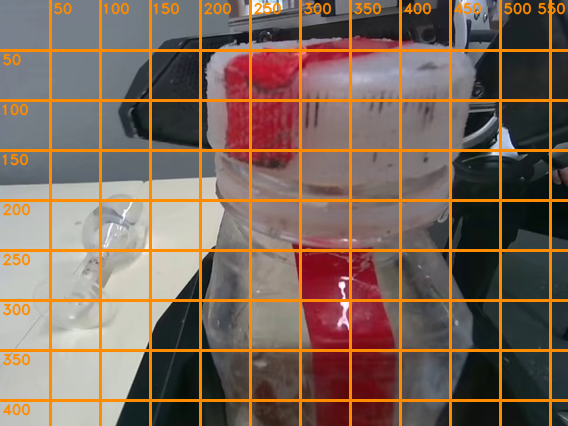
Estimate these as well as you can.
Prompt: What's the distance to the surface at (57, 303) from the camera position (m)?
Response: 0.363

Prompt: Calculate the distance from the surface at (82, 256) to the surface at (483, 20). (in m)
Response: 0.461

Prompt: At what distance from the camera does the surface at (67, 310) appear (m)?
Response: 0.355

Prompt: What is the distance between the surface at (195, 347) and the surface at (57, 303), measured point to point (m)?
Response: 0.384

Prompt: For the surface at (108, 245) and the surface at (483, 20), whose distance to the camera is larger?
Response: surface at (108, 245)

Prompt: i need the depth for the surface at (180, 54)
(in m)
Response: 0.073

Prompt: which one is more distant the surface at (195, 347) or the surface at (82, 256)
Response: surface at (82, 256)

